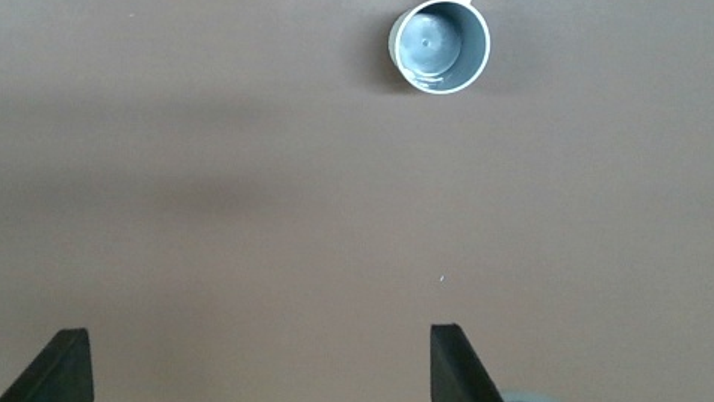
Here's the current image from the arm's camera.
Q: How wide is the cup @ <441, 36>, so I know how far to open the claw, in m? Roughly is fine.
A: 0.09 metres.
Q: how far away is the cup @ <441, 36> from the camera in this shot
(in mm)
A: 592 millimetres.
